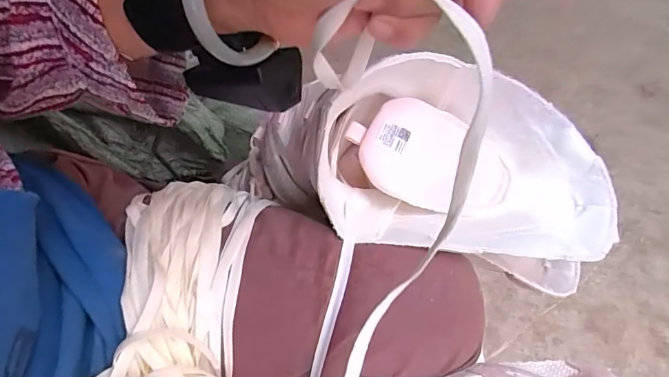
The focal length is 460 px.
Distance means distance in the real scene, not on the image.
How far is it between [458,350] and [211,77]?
0.233 m

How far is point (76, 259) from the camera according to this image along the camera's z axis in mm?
314

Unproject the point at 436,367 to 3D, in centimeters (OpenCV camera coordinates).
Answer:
(6.9, 12.1, 31.2)

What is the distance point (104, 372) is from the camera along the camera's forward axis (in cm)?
29.7

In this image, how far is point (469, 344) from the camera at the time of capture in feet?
1.029

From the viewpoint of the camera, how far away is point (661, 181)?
830 millimetres

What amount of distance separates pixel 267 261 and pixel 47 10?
0.632ft

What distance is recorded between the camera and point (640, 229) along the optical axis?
76.3 cm

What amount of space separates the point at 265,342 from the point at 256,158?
280 millimetres

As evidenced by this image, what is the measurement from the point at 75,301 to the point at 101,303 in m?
0.016

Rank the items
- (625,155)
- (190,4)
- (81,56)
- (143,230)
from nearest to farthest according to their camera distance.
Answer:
(190,4)
(81,56)
(143,230)
(625,155)

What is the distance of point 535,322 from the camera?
702 millimetres

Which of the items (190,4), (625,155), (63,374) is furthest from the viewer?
(625,155)

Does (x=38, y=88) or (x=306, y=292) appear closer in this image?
(x=38, y=88)

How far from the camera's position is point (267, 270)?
12.62 inches

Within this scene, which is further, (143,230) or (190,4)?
(143,230)

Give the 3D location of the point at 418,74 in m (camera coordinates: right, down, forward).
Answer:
(0.064, -0.087, 0.355)

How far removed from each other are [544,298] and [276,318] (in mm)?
539

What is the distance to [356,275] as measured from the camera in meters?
0.313

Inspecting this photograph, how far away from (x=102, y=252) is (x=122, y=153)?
0.320 meters

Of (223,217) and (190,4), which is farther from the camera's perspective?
(223,217)

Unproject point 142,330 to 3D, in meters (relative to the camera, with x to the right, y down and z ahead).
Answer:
(-0.124, 0.092, 0.299)

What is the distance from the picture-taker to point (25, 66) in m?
0.242
